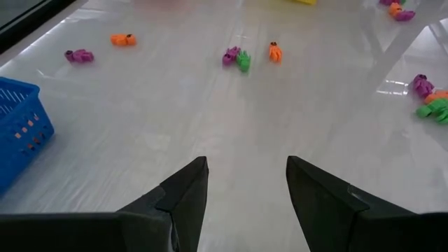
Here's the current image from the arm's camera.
how far left or right do the fingers have to go to be in line with the blue basket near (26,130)
(Unit: m) Reply in plain English. -> From here, 0.180 m to the left.
How far ahead of your fingertips is the blue basket, counting only the way the gripper faces? (Unit: m) Reply in plain English. -> About 0.081 m, forward only.
